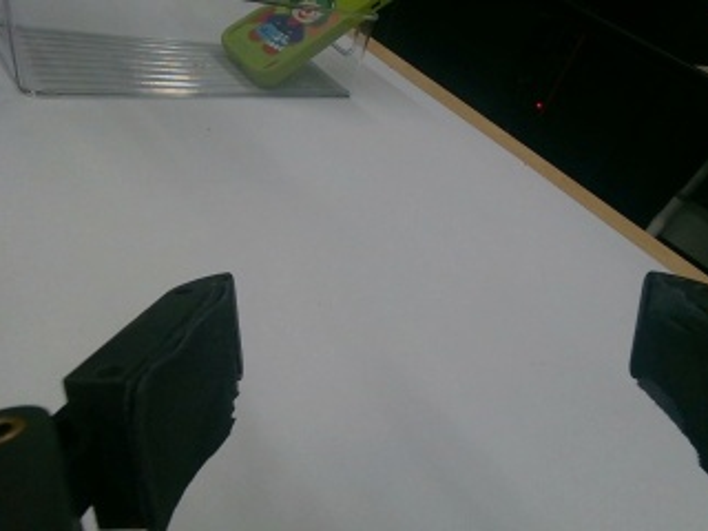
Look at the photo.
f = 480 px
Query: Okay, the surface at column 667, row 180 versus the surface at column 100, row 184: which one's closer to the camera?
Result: the surface at column 100, row 184
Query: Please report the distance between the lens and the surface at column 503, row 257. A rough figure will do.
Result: approx. 323 millimeters
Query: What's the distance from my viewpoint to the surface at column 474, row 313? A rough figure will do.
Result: approx. 270 millimeters
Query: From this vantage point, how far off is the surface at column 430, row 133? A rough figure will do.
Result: approx. 440 millimeters
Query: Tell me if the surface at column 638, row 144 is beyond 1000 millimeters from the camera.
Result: yep
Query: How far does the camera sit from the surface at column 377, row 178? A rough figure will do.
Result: approx. 350 millimeters
